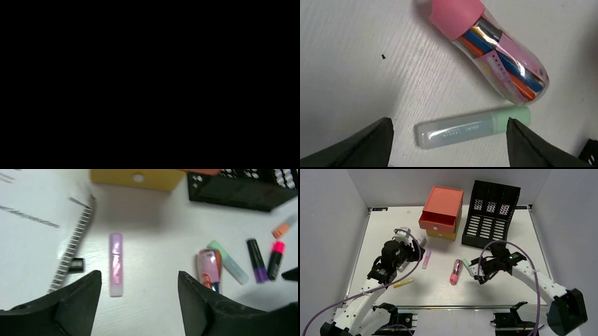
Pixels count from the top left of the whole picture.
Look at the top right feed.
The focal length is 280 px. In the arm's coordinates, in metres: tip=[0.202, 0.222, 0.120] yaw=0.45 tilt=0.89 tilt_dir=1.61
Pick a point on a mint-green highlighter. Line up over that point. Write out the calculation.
Mint-green highlighter: pixel (471, 126)
Spot straight below the gripper: (399, 101)
Gap right in the picture ~ 0.065 m
Gap up in the picture ~ -0.025 m
Picture right, in the arm's axes = (cos(yaw), sin(yaw)) = (cos(0.45), sin(0.45)) = (0.900, 0.435)
Picture up, in the arm's axes = (-sin(yaw), cos(yaw)) = (-0.435, 0.900)
Move = gap right * picture right + gap up * picture up = 0.065 * (0.900, 0.435) + (-0.025) * (-0.435, 0.900) = (0.069, 0.006) m
New position = tip + move = (0.202, 0.222) + (0.069, 0.006) = (0.271, 0.228) m
Distance to move = sqrt(0.069**2 + 0.006**2) = 0.069 m
Lined up to begin with (within 0.02 m)? 0.069 >= 0.02, so no
